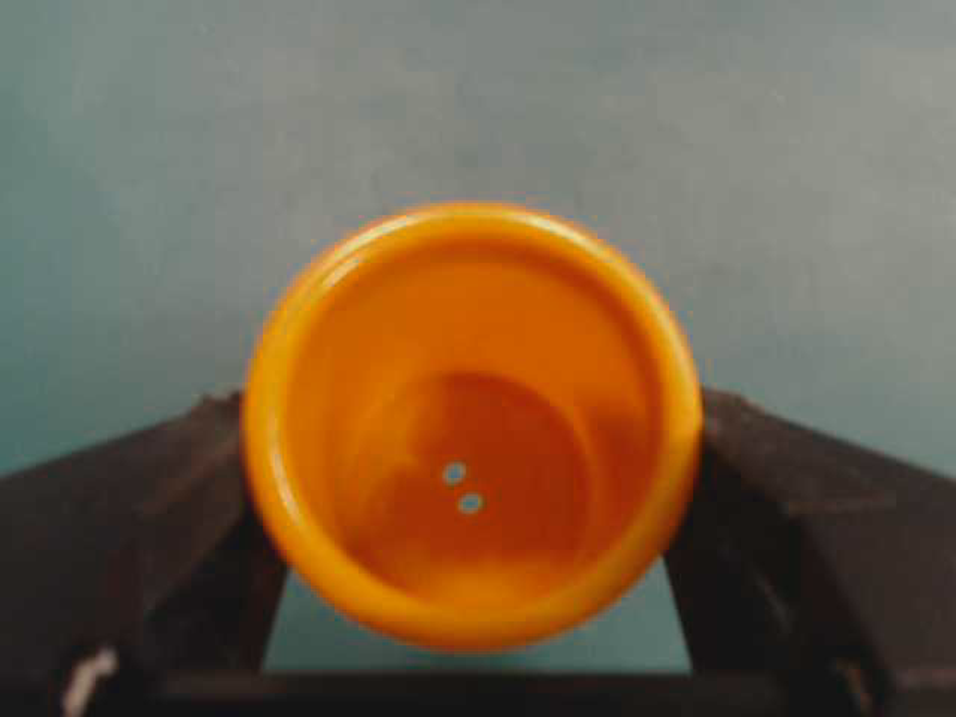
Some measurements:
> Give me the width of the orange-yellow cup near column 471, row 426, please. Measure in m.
Roughly 0.054 metres.
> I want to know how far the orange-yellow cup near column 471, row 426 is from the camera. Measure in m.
The orange-yellow cup near column 471, row 426 sits about 0.156 metres away.
